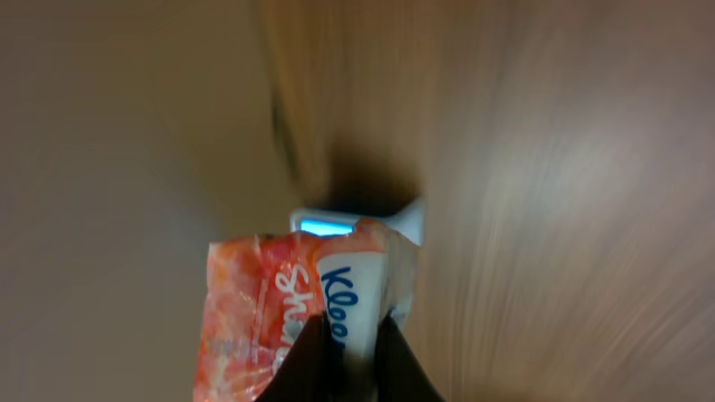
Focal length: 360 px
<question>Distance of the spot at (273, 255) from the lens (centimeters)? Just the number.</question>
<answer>10.8</answer>
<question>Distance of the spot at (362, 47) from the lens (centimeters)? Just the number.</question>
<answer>30.3</answer>
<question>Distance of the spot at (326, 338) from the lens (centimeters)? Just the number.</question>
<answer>7.9</answer>
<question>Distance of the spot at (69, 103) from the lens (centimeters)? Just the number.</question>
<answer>24.5</answer>
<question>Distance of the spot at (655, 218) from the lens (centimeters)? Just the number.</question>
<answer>24.5</answer>
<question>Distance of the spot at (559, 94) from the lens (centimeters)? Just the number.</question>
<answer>23.5</answer>
